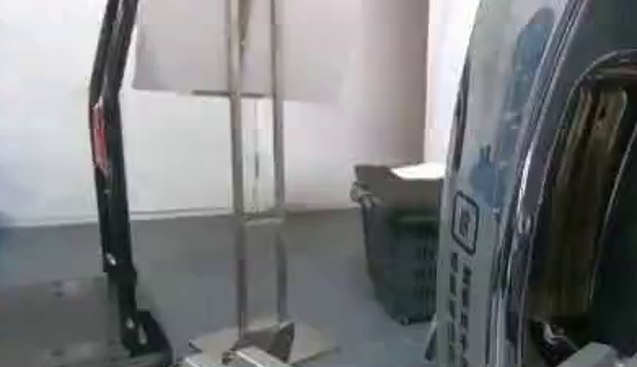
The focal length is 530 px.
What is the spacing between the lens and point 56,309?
1204 millimetres

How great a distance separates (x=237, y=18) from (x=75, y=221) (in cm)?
202.6

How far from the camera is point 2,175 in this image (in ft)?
9.182

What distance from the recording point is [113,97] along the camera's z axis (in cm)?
92.1

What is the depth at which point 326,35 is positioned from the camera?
1.462 m

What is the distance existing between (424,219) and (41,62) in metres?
2.234

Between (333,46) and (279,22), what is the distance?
177 mm

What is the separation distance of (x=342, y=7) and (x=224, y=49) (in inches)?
14.44

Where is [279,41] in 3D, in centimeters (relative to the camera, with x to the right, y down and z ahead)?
(-9.4, -35.9, 138.7)

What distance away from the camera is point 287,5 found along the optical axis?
1.375m

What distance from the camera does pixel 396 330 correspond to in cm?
143.6

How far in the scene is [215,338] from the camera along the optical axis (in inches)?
56.37

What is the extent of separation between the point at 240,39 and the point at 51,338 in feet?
2.492

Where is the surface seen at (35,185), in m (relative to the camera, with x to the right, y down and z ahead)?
(-1.402, 0.011, 2.849)

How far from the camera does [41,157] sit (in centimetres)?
284.8

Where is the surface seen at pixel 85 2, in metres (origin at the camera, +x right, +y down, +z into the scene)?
(-1.146, -0.898, 2.835)

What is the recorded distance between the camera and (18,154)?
2812 millimetres
